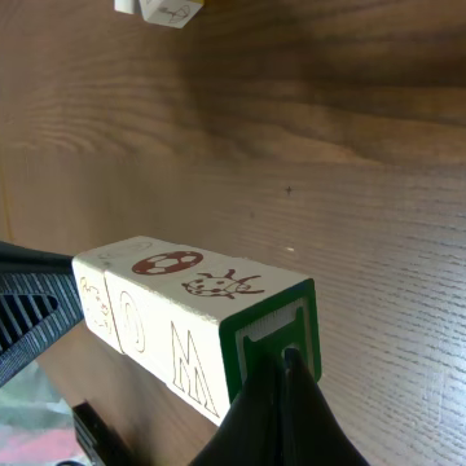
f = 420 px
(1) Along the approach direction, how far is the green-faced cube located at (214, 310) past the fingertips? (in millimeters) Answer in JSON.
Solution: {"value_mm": 8}
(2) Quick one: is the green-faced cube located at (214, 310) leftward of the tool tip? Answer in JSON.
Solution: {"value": true}
